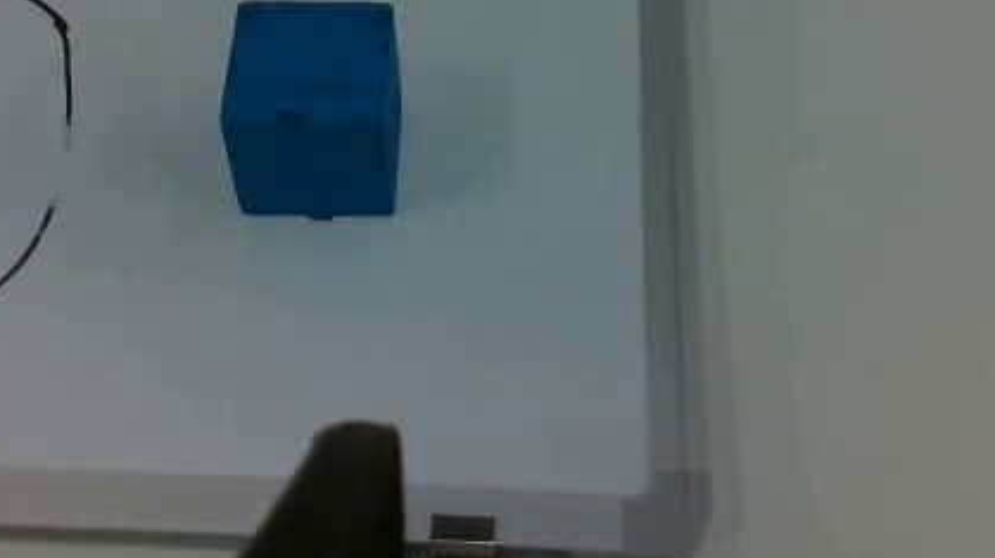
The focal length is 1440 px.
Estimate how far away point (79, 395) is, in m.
0.426
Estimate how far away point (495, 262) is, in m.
0.450
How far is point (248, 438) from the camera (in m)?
0.415
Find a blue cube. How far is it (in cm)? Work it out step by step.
Position in the image: (314, 81)
Opposite edges: (311, 3), (311, 214)
Span in the image = 214 − 3 = 211 px
Actual span ≈ 6.7 cm
Distance from the camera = focal length × actual span / span in the image = 1440 × 6.7 / 211 = 45.7 cm
